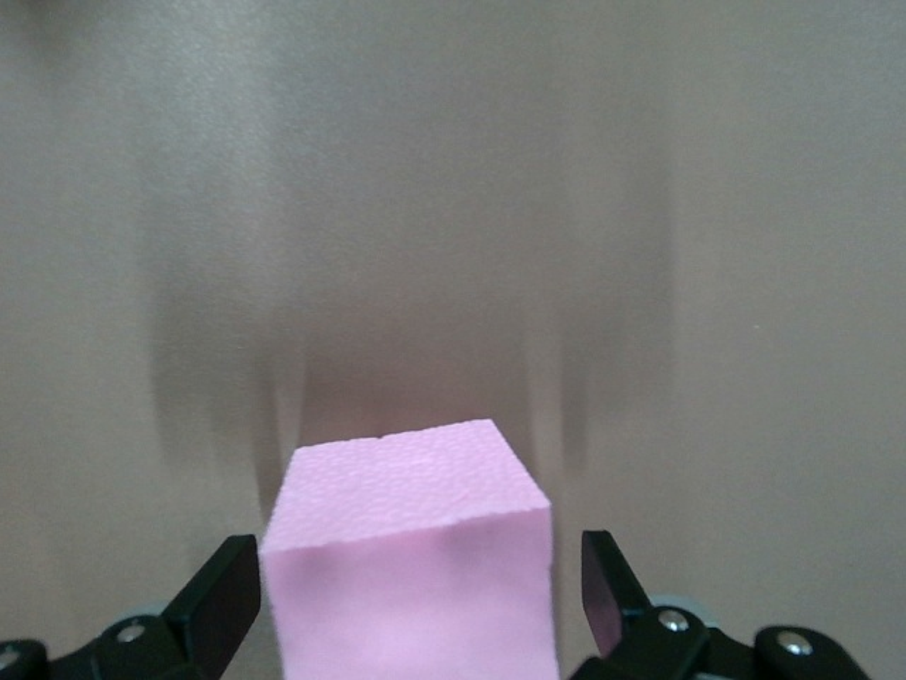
Operator: Give the distance from the end effector fingertips to the pink block near (406, 544).
Robot: About 0.055 metres from the pink block near (406, 544).
